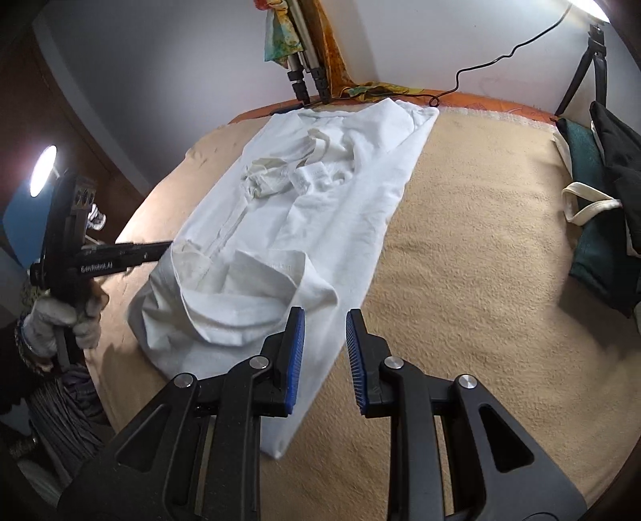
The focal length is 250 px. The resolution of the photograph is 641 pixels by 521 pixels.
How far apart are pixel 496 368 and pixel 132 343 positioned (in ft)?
1.13

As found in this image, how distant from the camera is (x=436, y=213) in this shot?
0.599 feet

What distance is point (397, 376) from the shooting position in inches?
2.79

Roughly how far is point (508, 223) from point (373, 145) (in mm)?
150

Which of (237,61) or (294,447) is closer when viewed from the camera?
(294,447)

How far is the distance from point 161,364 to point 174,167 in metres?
1.19

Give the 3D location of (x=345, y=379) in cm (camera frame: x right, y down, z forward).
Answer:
(1.5, 7.9, 13.9)

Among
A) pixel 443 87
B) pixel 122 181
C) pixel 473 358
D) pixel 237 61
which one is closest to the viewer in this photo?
pixel 473 358

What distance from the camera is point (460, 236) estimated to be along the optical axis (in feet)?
0.54

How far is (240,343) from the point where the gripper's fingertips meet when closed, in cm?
6.8

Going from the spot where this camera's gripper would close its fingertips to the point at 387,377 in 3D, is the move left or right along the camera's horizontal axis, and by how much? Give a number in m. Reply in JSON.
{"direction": "right", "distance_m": 0.021}

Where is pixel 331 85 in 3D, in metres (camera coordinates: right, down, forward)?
(0.016, -0.292, 0.358)

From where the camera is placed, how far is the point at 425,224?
0.18 m

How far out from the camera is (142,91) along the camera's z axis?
595mm

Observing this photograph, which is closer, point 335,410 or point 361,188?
point 335,410

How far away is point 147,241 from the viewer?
1.072ft

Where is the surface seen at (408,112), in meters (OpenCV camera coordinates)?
(0.112, -0.182, 0.266)

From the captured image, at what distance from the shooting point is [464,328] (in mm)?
131

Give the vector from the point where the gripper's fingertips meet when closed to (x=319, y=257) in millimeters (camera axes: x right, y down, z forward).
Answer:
(-3, -33, 63)

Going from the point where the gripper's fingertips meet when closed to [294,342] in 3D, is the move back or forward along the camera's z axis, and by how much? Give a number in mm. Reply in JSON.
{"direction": "back", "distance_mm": 36}

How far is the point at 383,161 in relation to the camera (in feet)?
0.72

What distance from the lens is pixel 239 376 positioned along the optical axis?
2.83 inches

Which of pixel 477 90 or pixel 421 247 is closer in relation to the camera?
pixel 421 247

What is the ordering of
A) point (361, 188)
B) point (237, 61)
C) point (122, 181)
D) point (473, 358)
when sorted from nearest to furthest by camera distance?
point (473, 358), point (361, 188), point (237, 61), point (122, 181)

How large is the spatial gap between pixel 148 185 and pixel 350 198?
1.69m

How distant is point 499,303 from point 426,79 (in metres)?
0.38

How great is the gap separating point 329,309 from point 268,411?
95 mm
